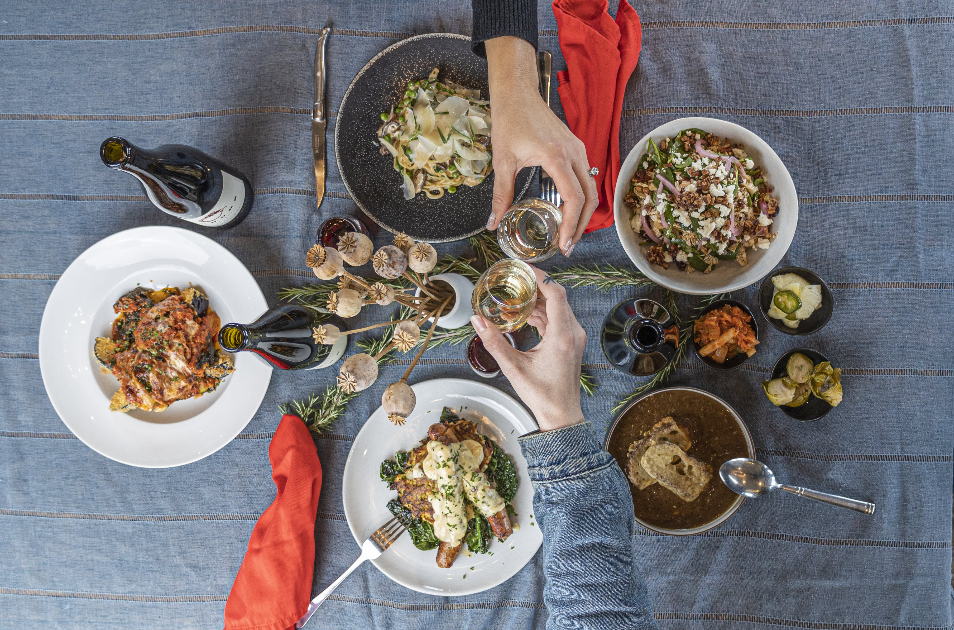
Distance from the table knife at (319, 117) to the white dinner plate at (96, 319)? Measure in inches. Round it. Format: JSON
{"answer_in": 16}
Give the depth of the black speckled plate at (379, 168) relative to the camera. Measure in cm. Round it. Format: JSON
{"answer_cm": 75}
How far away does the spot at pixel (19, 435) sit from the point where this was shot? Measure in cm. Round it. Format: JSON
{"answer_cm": 85}
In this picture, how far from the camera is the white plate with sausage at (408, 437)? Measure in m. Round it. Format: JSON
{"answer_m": 0.79}
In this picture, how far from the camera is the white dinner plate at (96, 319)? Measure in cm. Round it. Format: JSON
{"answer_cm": 80}
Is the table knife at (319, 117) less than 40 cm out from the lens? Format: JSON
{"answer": false}
